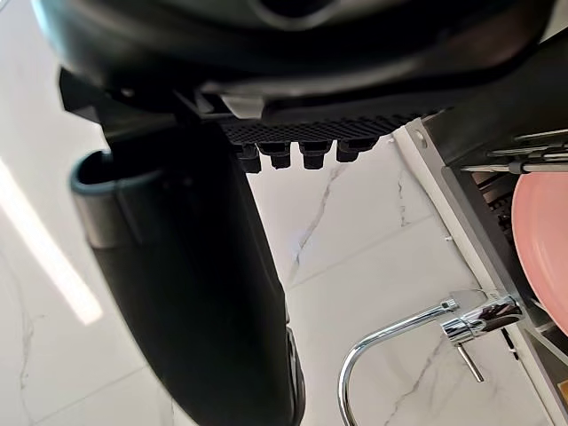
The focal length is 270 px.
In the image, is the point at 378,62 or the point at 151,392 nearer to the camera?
the point at 378,62

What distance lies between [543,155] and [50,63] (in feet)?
2.565

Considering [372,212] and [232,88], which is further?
[372,212]

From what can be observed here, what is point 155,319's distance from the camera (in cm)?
5.2

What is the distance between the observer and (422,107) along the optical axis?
0.194 ft

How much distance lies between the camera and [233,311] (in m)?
0.056

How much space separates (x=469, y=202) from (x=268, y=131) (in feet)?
1.031

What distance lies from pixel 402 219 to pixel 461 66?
467mm

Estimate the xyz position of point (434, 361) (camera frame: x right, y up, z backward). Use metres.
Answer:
(0.278, -0.279, -0.515)

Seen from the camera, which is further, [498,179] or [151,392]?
[151,392]

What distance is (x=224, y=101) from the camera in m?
0.053

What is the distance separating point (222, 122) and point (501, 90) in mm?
331

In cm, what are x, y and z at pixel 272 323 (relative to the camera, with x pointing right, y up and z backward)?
(-0.4, -2.6, -6.6)

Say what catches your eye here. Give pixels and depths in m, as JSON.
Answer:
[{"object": "faucet", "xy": [398, 328], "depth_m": 0.443}]

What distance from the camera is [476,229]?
33.6 centimetres

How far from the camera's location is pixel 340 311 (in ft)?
1.731

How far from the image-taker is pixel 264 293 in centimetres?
6.4

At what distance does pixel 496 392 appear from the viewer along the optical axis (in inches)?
19.88
